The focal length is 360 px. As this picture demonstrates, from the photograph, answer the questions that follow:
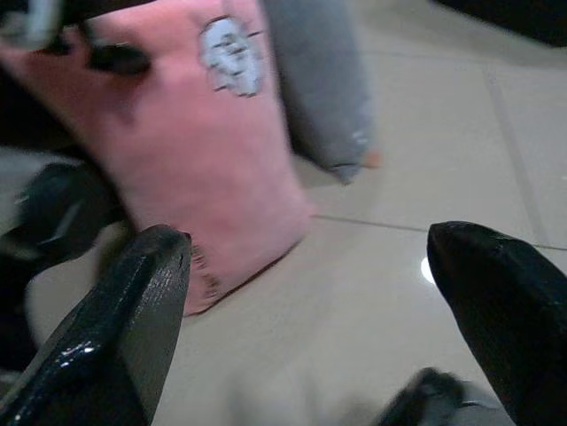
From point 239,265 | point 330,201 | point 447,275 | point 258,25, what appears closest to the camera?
point 447,275

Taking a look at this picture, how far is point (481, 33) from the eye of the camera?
3.120 ft

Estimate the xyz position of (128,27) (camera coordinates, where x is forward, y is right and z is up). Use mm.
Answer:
(310, -134, 159)

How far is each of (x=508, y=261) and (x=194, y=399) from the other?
45.2 centimetres

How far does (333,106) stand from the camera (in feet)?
1.832

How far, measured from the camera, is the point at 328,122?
572mm

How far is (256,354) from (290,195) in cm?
21.5

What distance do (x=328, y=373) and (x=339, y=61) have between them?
43.1 cm

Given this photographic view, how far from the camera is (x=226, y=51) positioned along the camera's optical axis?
1.187 ft

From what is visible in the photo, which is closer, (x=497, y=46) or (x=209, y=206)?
(x=209, y=206)

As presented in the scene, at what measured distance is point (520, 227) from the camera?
0.582 meters

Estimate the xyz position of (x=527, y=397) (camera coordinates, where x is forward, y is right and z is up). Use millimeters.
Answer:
(66, 45, -34)

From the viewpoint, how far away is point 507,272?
0.070 m

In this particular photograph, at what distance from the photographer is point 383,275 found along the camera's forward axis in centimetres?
53.1

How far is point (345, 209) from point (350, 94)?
185mm

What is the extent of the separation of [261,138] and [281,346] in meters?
0.270

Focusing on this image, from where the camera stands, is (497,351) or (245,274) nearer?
(497,351)

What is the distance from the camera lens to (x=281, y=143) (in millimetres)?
463

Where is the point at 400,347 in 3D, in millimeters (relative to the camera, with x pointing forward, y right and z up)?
(468, 152, -177)

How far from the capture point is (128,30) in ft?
1.017

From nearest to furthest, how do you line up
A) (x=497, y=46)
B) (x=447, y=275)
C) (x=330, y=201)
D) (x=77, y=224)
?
(x=447, y=275) < (x=77, y=224) < (x=330, y=201) < (x=497, y=46)

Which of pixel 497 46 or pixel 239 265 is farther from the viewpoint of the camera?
pixel 497 46

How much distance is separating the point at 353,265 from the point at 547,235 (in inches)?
12.71
